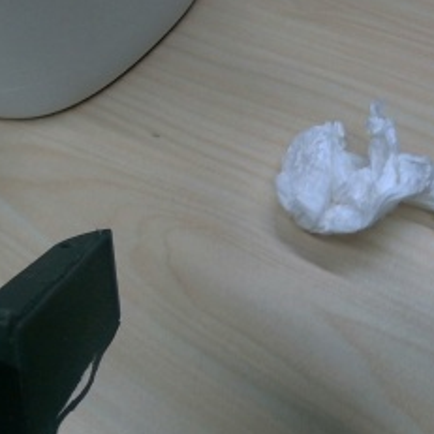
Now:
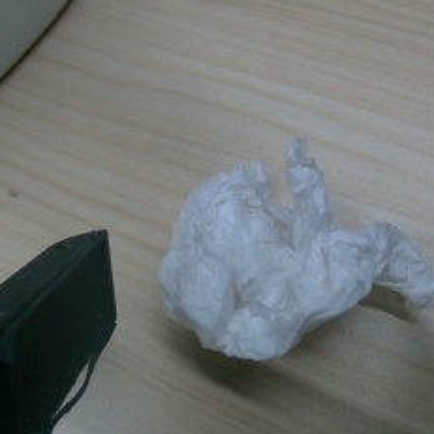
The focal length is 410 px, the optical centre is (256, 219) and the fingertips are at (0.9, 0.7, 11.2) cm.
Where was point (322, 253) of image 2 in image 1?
[393, 165]
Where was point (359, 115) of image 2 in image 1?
[406, 102]
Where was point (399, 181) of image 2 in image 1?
out of view
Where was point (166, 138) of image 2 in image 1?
[266, 107]
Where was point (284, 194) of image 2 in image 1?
[355, 146]
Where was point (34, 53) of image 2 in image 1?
[164, 43]
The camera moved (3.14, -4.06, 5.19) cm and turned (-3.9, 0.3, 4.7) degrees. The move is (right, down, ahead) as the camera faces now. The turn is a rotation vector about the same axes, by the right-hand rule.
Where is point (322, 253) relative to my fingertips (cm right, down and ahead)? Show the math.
In image 1: (393, 165)
Lens distortion: small
With the camera's turn undone = (393, 165) rotated by (3.9, -0.3, -4.7) degrees = (386, 125)
Parallax in y = 125 - 253 = -128 px
Pixels from centre = 125 - 219 = -94 px
Depth = (focal length * move down - pixels from centre * move ahead) / parallax = (410 * (-4.06) - (-94) * 5.19) / (-128) = (-1664.6 - (-487.86)) / (-128) = -1176.74 / (-128) = 9.2 cm
Right of the camera = (x - centre x) * depth / focal length = (322 - 256) * 9.2 / 410 = 1.5 cm
Down from the camera = (y - centre y) * depth / focal length = (253 - 219) * 9.2 / 410 = 0.8 cm
From the fingertips = (right, down, depth) - fingertips = (1.5, 0.8, 9.2) - (0.9, 0.7, 11.2) = (0.6, 0.1, -2.0) cm
Between the fingers? yes
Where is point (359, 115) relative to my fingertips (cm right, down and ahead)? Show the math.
In image 1: (406, 102)
Lens distortion: small
With the camera's turn undone = (406, 102) rotated by (3.9, -0.3, -4.7) degrees = (396, 59)
Parallax in y = 59 - 115 = -56 px
Pixels from centre = 59 - 219 = -160 px
Depth = (focal length * move down - pixels from centre * move ahead) / parallax = (410 * (-4.06) - (-160) * 5.19) / (-56) = (-1664.6 - (-830.4)) / (-56) = -834.2 / (-56) = 14.9 cm
Right of the camera = (x - centre x) * depth / focal length = (359 - 256) * 14.9 / 410 = 3.7 cm
Down from the camera = (y - centre y) * depth / focal length = (115 - 219) * 14.9 / 410 = -3.8 cm
From the fingertips = (right, down, depth) - fingertips = (3.7, -3.8, 14.9) - (0.9, 0.7, 11.2) = (2.8, -4.5, 3.7) cm
Between the fingers? no
